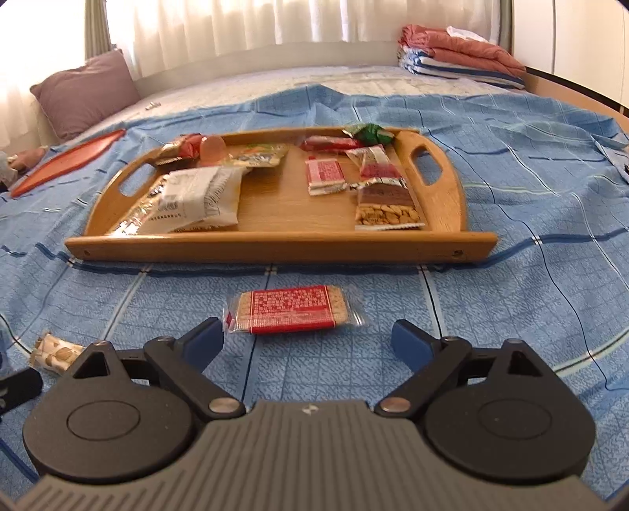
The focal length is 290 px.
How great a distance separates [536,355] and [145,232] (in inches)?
10.47

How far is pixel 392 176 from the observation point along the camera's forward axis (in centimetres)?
27.0

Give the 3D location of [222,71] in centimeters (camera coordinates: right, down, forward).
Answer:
(-48.5, -98.3, 134.7)

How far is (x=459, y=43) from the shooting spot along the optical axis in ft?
2.855

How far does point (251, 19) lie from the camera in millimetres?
1153

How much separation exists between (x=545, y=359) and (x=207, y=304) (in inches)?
8.47

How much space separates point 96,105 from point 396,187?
1.556m

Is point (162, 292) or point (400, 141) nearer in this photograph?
point (162, 292)

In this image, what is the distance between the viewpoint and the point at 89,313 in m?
0.176

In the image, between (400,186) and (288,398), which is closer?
(288,398)

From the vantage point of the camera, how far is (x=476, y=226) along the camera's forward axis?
0.737 ft

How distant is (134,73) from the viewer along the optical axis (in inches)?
50.54

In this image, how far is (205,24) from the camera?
115.2 cm

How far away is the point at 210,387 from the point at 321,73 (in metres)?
1.279

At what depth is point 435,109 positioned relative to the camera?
52.0cm

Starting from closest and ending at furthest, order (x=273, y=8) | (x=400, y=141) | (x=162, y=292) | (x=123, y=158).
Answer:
(x=162, y=292) < (x=400, y=141) < (x=123, y=158) < (x=273, y=8)

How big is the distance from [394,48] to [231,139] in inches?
54.21

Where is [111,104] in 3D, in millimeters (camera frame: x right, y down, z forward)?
(-1055, -770, 1140)

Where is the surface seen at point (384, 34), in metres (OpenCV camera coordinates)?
(0.384, -1.134, 1.196)

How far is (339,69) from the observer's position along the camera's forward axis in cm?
115.4

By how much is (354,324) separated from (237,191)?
0.162 metres

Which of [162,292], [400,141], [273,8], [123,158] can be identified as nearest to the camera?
[162,292]

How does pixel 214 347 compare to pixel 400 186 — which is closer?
pixel 214 347
